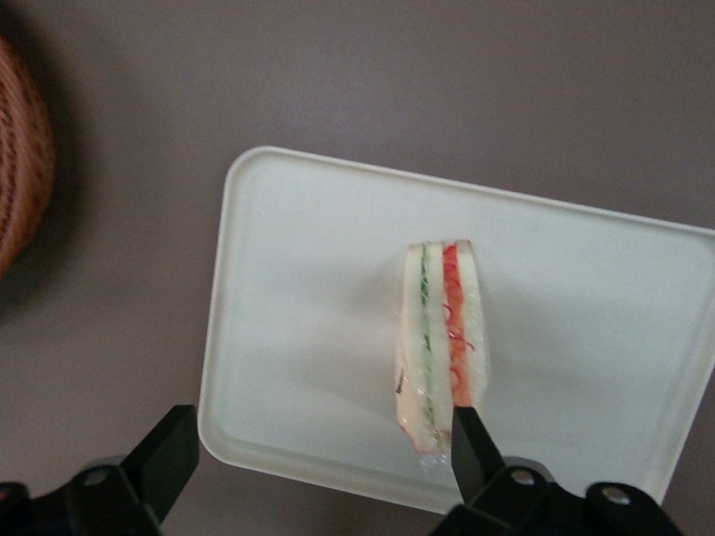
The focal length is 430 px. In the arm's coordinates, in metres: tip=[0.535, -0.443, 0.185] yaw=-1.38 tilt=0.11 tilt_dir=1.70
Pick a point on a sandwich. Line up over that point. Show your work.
Sandwich: pixel (440, 336)
Where the gripper would land: (368, 304)
Error right in the image ≈ 0.054 m
Error up in the image ≈ -0.016 m
Image right, in the arm's axes = (cos(yaw), sin(yaw)) = (cos(-1.38), sin(-1.38)) = (0.190, -0.982)
Image up, in the arm's axes = (-sin(yaw), cos(yaw)) = (0.982, 0.190)
Move = error right × image right + error up × image up = 0.054 × (0.190, -0.982) + (-0.016) × (0.982, 0.190) = (-0.005, -0.056) m
New position = tip + move = (0.535, -0.443) + (-0.005, -0.056) = (0.530, -0.499) m
Distance to move = √((-0.005)² + (-0.056)²) = 0.056 m
Lined up already (within 0.02 m)? 0.056 ≥ 0.02, so no
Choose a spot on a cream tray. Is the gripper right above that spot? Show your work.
Cream tray: pixel (313, 280)
Where the gripper would land: (368, 304)
Error right in the image ≈ -0.043 m
Error up in the image ≈ 0.019 m
Image right, in the arm's axes = (cos(yaw), sin(yaw)) = (cos(-1.38), sin(-1.38)) = (0.190, -0.982)
Image up, in the arm's axes = (-sin(yaw), cos(yaw)) = (0.982, 0.190)
Move = error right × image right + error up × image up = -0.043 × (0.190, -0.982) + 0.019 × (0.982, 0.190) = (0.010, 0.046) m
New position = tip + move = (0.535, -0.443) + (0.010, 0.046) = (0.545, -0.397) m
Distance to move = √(0.010² + 0.046²) = 0.047 m
Lined up (within 0.02 m)? 0.047 ≥ 0.02, so no
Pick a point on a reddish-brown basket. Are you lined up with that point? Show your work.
Reddish-brown basket: pixel (21, 146)
Where the gripper would land: (368, 304)
Error right in the image ≈ -0.221 m
Error up in the image ≈ 0.118 m
Image right, in the arm's axes = (cos(yaw), sin(yaw)) = (cos(-1.38), sin(-1.38)) = (0.190, -0.982)
Image up, in the arm's axes = (-sin(yaw), cos(yaw)) = (0.982, 0.190)
Move = error right × image right + error up × image up = -0.221 × (0.190, -0.982) + 0.118 × (0.982, 0.190) = (0.074, 0.239) m
New position = tip + move = (0.535, -0.443) + (0.074, 0.239) = (0.609, -0.204) m
Distance to move = √(0.074² + 0.239²) = 0.250 m
Lined up (within 0.02 m)? 0.250 ≥ 0.02, so no
